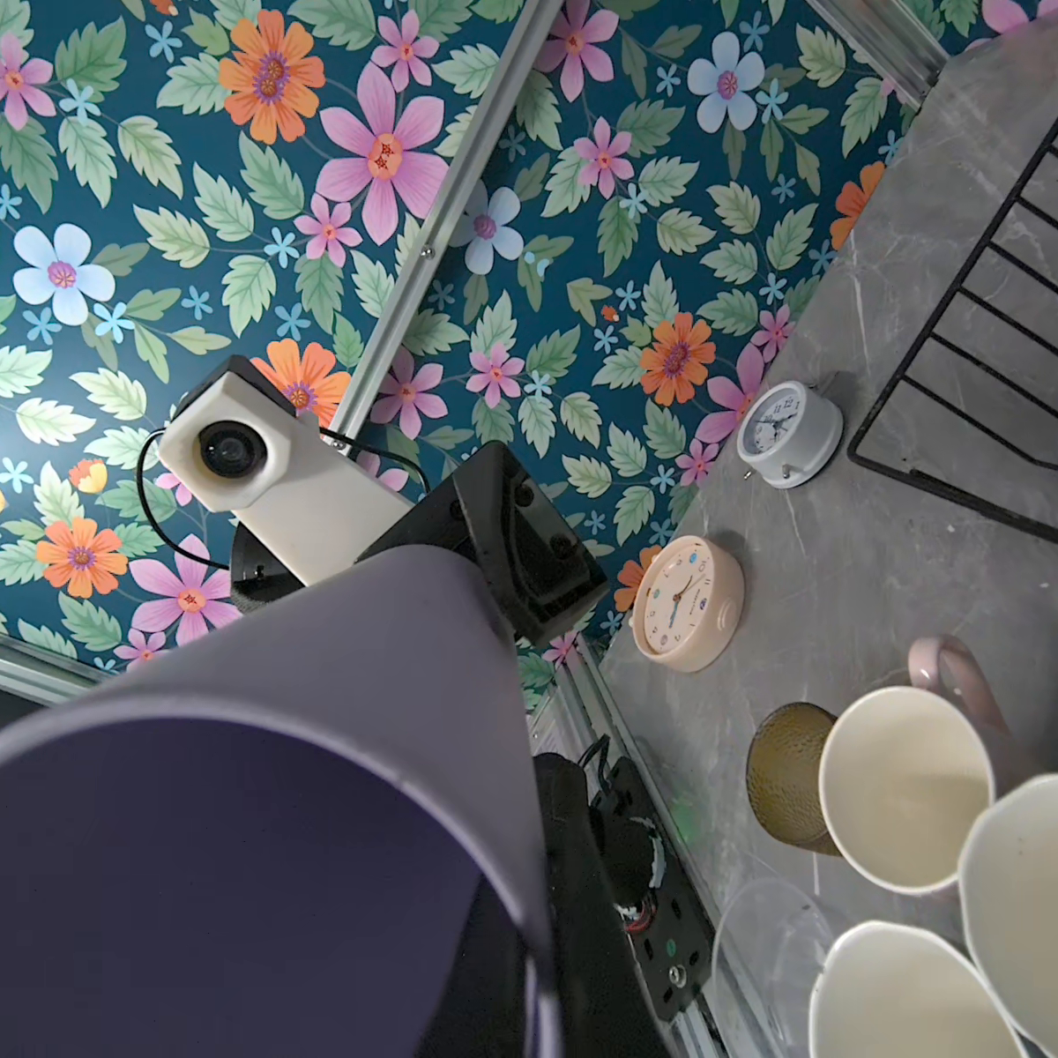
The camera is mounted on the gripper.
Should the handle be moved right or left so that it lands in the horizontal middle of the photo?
left
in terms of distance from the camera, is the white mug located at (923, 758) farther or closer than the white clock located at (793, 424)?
closer
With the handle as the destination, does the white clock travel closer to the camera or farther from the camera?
closer
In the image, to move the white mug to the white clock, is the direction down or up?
up
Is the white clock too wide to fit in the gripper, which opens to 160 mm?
no
